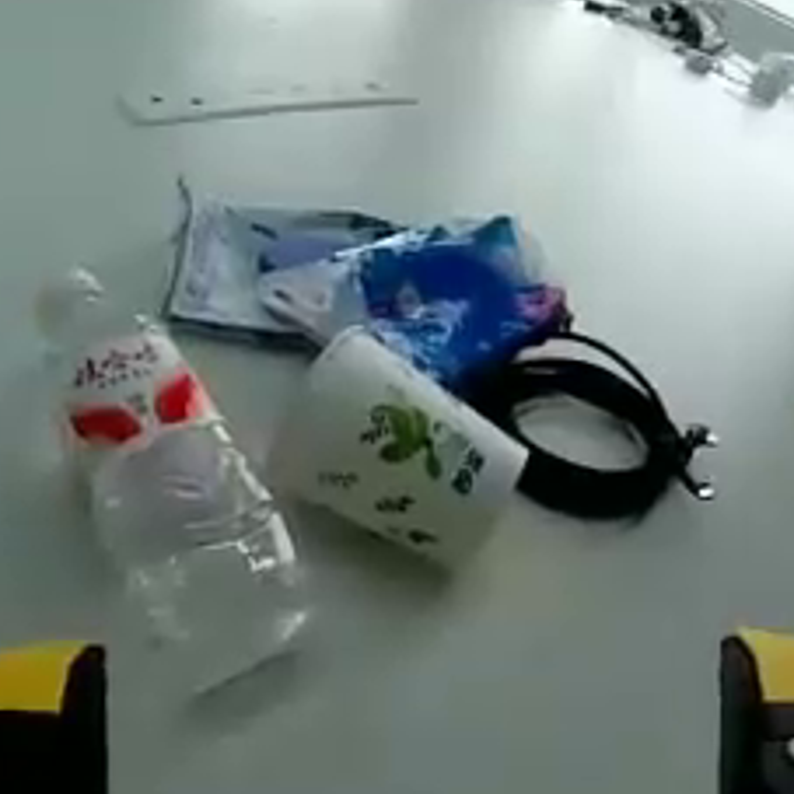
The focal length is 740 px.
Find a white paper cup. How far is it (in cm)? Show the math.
Position in the image: (379, 445)
Endpoints: (299, 399), (506, 503)
Apparent size = sqrt((506 - 299)^2 + (503 - 399)^2) = 232 px
Physical size: about 8.0 cm
Distance from the camera = focal length * physical size / apparent size = 740 * 8.0 / 232 = 25.5 cm
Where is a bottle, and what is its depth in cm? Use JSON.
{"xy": [194, 533], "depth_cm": 21.1}
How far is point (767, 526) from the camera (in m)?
0.340
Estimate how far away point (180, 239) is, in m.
0.375
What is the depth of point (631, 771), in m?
0.218
